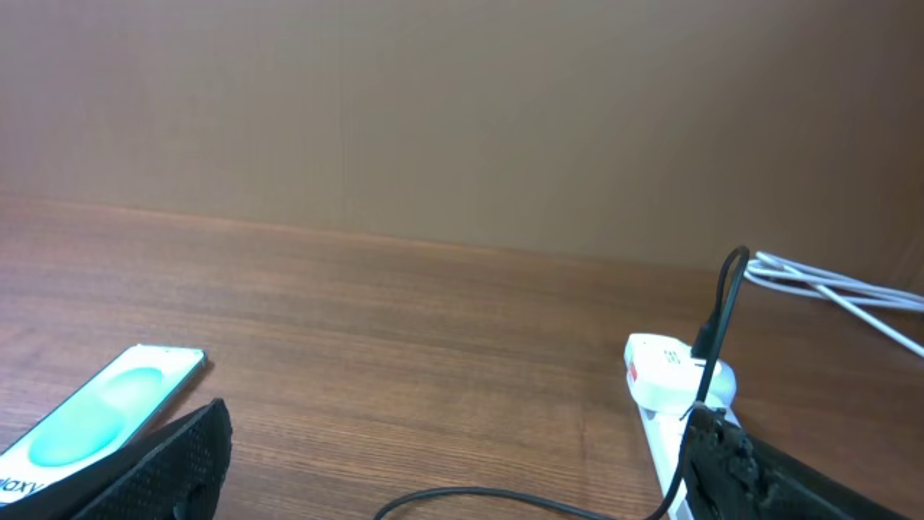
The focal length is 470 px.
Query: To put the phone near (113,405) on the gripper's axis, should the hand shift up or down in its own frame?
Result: Down
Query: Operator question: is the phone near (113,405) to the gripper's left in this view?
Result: Yes
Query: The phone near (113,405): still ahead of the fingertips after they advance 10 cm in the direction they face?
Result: Yes
